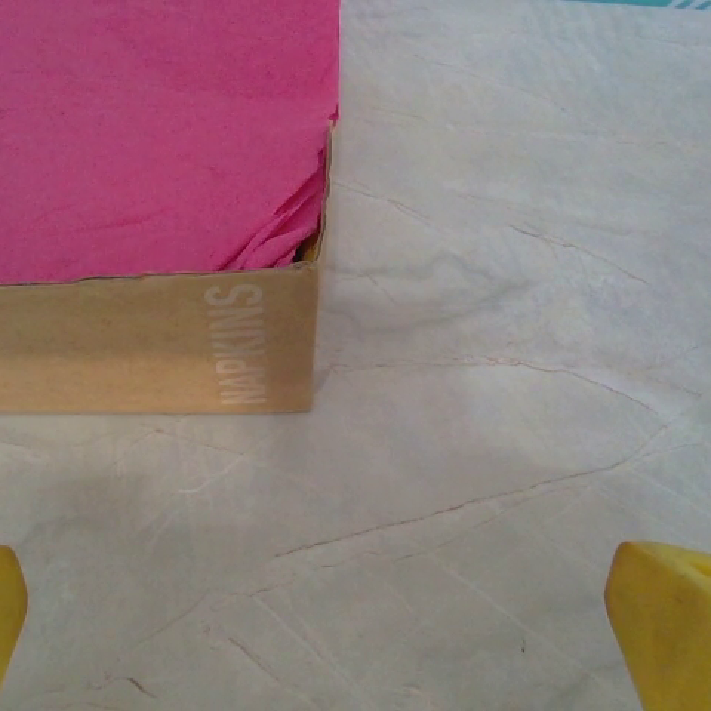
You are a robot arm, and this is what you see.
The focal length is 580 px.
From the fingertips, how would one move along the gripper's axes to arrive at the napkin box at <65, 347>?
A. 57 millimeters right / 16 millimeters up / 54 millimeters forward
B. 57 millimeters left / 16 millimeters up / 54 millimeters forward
B
